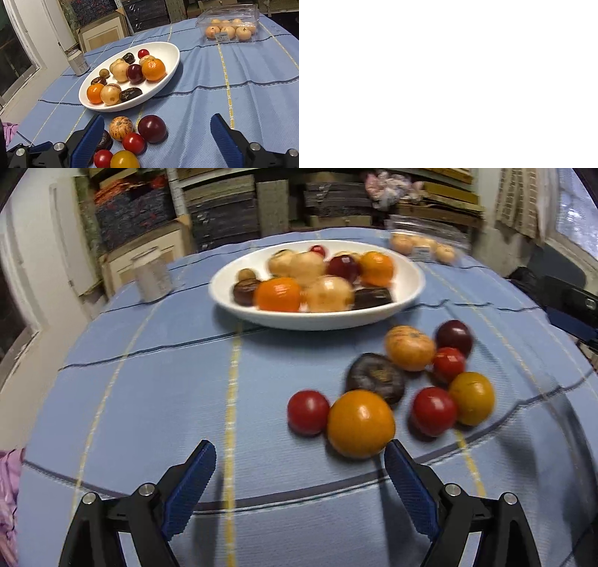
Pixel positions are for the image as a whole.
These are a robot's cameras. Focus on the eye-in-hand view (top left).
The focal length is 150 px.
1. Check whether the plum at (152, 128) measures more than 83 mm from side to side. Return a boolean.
False
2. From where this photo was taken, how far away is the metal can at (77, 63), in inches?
19.6 in
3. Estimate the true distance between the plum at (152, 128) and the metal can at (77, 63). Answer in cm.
43.3 cm
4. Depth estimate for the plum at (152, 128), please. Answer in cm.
19.0 cm
